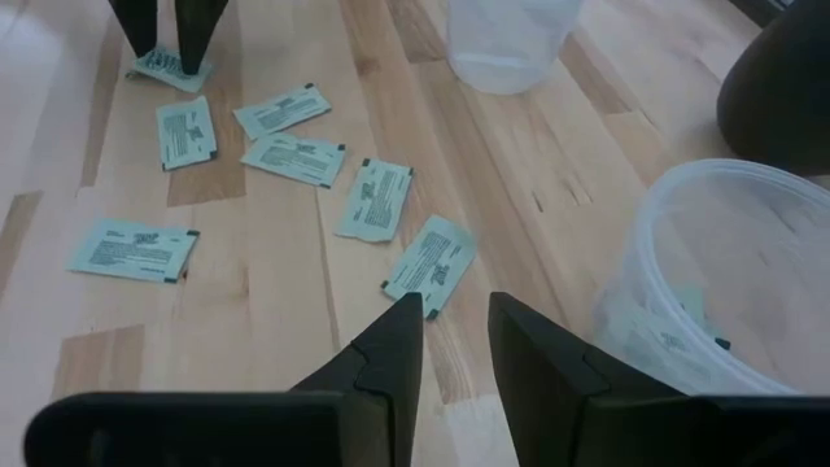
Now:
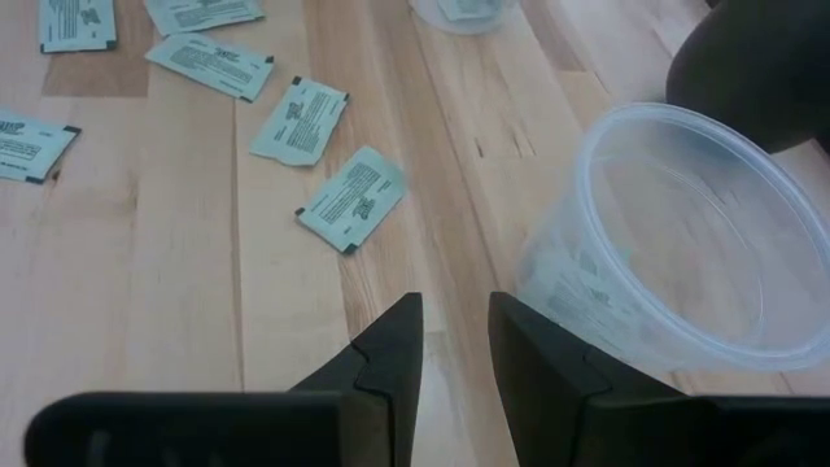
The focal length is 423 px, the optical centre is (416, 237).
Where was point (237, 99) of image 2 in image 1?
[318, 186]
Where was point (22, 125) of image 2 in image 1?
[157, 234]
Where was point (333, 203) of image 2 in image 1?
[413, 272]
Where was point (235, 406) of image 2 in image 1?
on the gripper
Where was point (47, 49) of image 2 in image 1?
[167, 167]
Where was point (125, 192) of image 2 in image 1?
[239, 283]
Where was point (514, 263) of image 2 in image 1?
[586, 313]
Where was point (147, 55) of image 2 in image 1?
[242, 159]
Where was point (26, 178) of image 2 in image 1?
[164, 279]
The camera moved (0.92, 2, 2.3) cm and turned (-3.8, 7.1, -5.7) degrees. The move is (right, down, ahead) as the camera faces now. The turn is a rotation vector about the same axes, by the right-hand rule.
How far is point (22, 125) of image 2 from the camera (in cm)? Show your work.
Match in image 1: (157, 234)
Lens distortion: small
Without the rotation = (157, 234) rotated by (3.8, -7.1, 5.7) degrees = (80, 173)
Disparity in x = 80 − 22 = 58 px
Pixels from centre = 80 − 416 = -336 px
Depth = (focal length × move right − pixels from centre × move ahead) ÷ disparity = (423 × 0.92 − (-336) × 2.3) ÷ 58 = (389.16 − (-772.8)) ÷ 58 = 1161.96 ÷ 58 = 20.0 cm
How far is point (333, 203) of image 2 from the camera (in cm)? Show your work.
Match in image 1: (413, 272)
Lens distortion: small
Without the rotation = (413, 272) rotated by (3.8, -7.1, 5.7) degrees = (358, 241)
Disparity in y = 241 − 203 = 38 px
Pixels from centre = 241 − 237 = 4 px
Depth = (focal length × move down − pixels from centre × move ahead) ÷ disparity = (423 × 2 − 4 × 2.3) ÷ 38 = (846 − 9.2) ÷ 38 = 836.8 ÷ 38 = 22.0 cm
